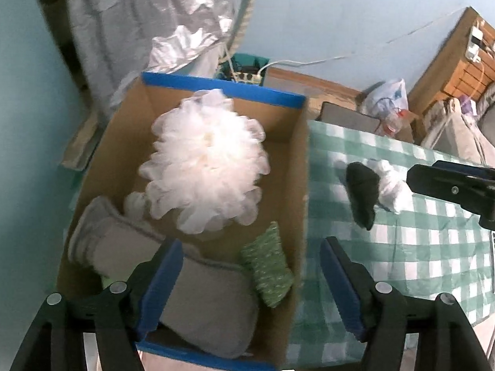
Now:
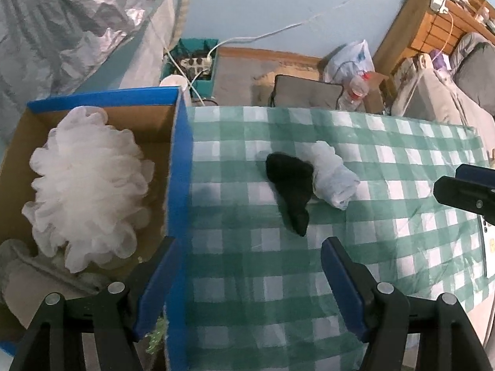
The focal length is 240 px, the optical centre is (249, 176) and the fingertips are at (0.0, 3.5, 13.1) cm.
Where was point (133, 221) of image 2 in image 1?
[254, 196]
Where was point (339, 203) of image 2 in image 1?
[396, 209]
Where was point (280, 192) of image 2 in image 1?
[354, 194]
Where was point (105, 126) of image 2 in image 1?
[238, 114]
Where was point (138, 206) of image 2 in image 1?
[254, 186]
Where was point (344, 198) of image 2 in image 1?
[402, 204]
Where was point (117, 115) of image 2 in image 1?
[239, 107]
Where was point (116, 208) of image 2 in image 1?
[244, 182]
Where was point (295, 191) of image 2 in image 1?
[367, 195]
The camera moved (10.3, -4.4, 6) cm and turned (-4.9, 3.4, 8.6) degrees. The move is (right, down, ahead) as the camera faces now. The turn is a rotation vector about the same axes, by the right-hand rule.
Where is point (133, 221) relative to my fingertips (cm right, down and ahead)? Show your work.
Same point in image 1: (254, 196)
Lens distortion: too large to triangulate
Estimated depth ≈ 21.8 cm
Right of the camera ≈ -11.7 cm
Down from the camera ≈ 4.6 cm
From the fingertips = (right, down, depth) - fingertips = (-11.7, 4.6, 21.8) - (0.0, 3.5, 13.1) = (-11.7, 1.1, 8.7) cm
Between the fingers? no
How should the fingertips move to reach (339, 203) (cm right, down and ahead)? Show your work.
Same point in image 1: (396, 209)
Lens distortion: too large to triangulate
Estimated depth ≈ 26.2 cm
Right of the camera ≈ 10.4 cm
Down from the camera ≈ 3.2 cm
From the fingertips = (right, down, depth) - fingertips = (10.4, 3.2, 26.2) - (0.0, 3.5, 13.1) = (10.4, -0.3, 13.1) cm
Between the fingers? no
